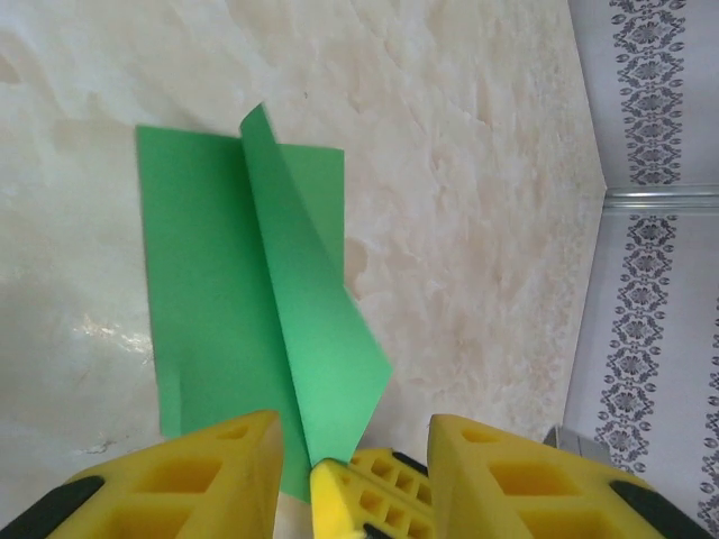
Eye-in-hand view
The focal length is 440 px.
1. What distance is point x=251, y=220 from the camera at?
173 mm
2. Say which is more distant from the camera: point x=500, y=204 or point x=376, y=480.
point x=500, y=204
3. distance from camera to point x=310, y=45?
190 mm
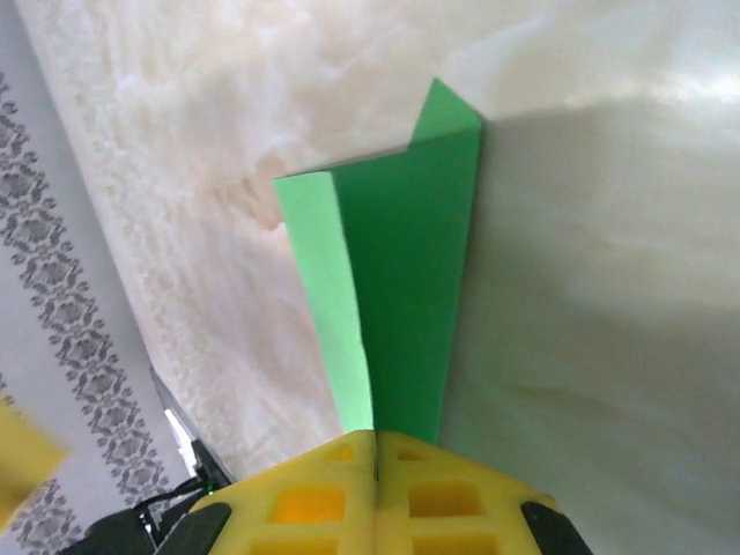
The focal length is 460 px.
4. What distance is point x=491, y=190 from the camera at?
84 mm
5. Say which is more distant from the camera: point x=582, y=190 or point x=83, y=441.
point x=83, y=441
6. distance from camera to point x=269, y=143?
146 mm
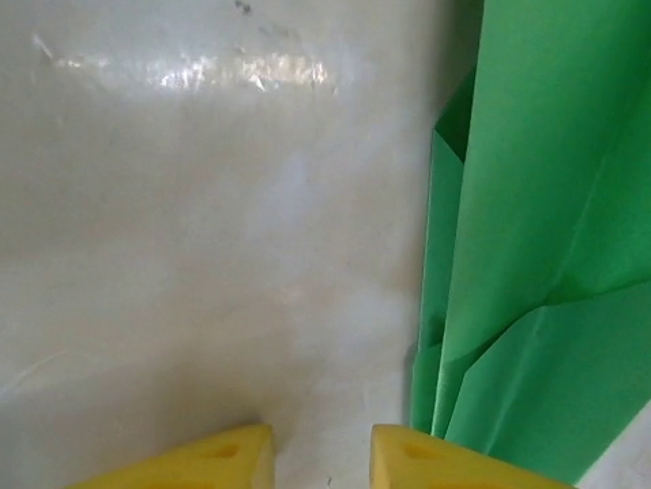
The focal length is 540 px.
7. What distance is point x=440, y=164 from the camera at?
96 mm
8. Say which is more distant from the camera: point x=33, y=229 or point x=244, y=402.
point x=244, y=402
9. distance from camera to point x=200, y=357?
80 mm
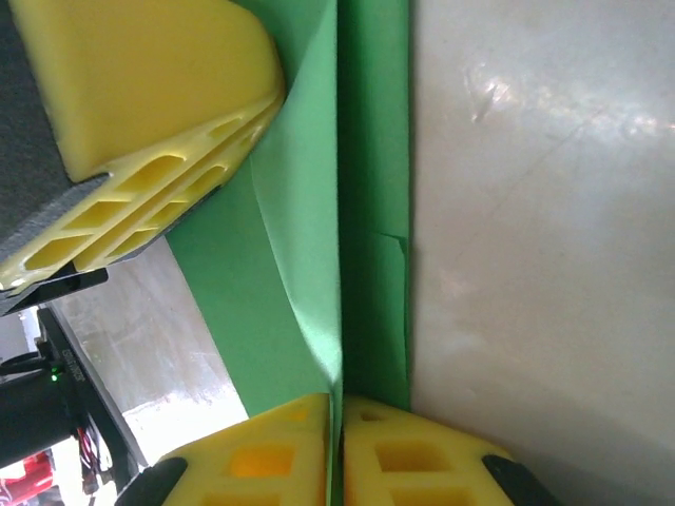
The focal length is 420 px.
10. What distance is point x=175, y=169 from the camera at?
73 mm
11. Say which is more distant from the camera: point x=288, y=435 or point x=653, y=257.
point x=288, y=435
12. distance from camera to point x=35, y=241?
62 mm
